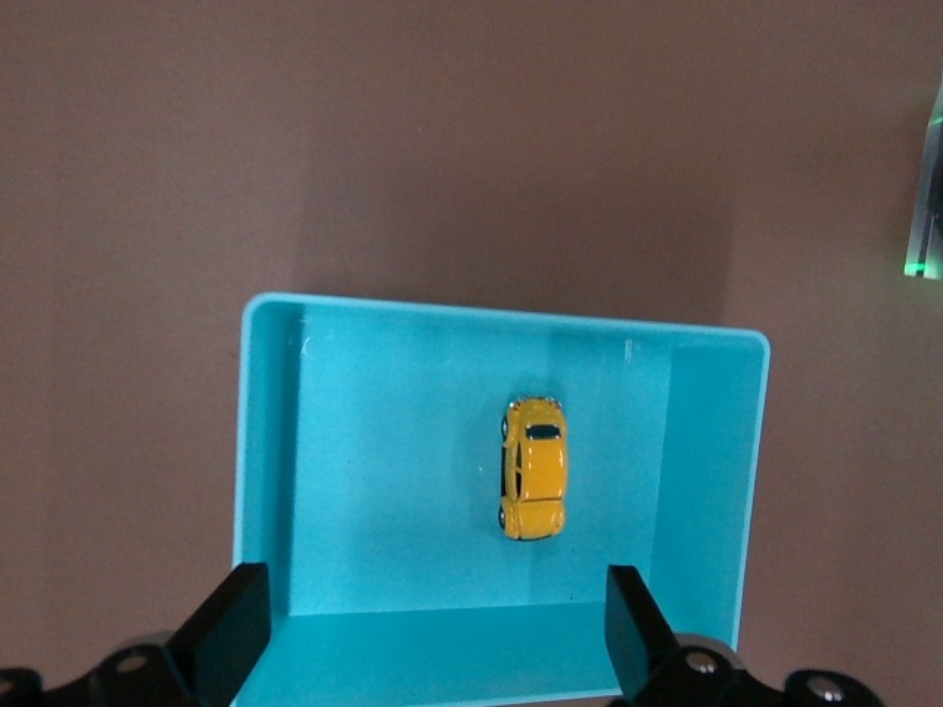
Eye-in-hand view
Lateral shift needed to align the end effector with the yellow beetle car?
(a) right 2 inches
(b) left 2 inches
a
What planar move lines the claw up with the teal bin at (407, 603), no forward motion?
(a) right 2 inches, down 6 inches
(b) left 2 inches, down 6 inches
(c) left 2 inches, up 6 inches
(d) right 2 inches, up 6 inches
b
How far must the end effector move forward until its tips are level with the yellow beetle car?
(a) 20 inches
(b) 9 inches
b
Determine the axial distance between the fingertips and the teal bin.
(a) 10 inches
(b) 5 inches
a
